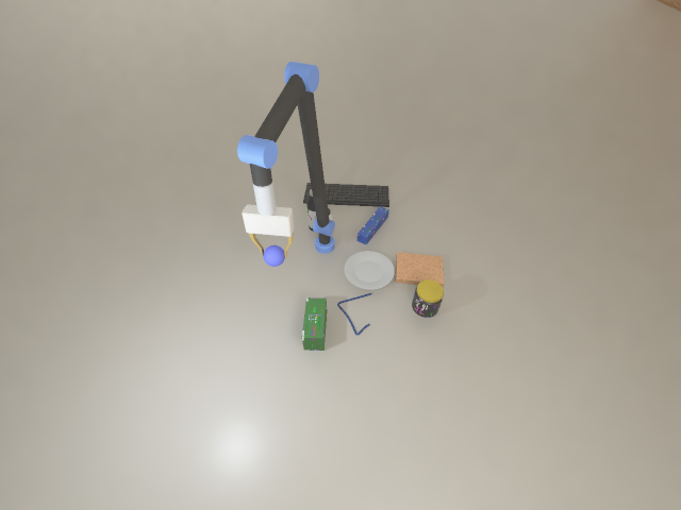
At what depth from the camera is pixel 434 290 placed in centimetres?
103.3

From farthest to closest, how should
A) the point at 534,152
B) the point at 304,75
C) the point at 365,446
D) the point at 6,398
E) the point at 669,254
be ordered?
1. the point at 534,152
2. the point at 669,254
3. the point at 6,398
4. the point at 365,446
5. the point at 304,75

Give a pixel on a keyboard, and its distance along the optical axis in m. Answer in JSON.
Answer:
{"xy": [353, 194], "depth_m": 1.466}

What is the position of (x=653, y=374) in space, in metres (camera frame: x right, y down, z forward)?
(0.865, 0.330, 0.957)

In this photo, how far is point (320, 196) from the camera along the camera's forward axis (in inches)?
41.62

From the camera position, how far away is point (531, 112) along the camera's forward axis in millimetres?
2014

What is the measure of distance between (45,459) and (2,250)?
86.9 centimetres

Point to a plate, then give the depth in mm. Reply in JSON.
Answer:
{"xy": [368, 270], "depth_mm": 1204}

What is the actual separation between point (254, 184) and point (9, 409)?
2.897 ft

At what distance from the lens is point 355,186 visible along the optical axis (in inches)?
59.50

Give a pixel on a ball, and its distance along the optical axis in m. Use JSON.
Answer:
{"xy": [273, 255], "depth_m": 0.887}

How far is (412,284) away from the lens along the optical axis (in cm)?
116.6

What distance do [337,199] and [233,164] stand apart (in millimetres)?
575

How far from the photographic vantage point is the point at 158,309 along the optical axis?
43.32 inches

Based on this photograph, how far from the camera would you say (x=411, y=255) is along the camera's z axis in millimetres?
1228

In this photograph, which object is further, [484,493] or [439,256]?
[439,256]

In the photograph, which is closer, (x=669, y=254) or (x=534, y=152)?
(x=669, y=254)

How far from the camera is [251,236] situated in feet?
2.834

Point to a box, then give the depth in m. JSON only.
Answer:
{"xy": [314, 324], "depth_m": 0.979}

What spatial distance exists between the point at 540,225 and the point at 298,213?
95.8 centimetres

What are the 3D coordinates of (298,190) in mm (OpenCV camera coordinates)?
(-183, -281, 1514)
